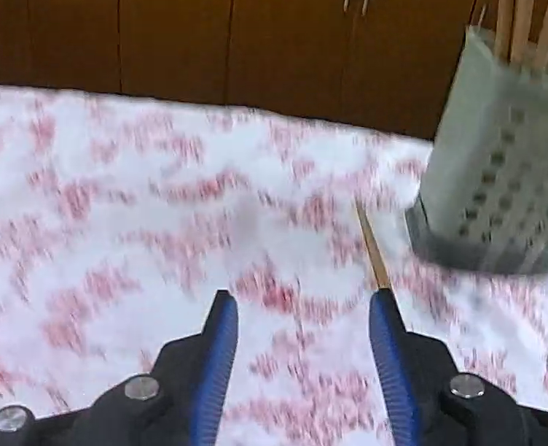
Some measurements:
Question: Please report the distance between the lens and point x=1, y=74. I need it in cm.
Answer: 148 centimetres

Question: Is point x=412, y=396 more distant from the camera than 20 centimetres?
Answer: no

Question: At what distance from the camera does point x=192, y=57 appear? I need it in cm.
Answer: 141 centimetres

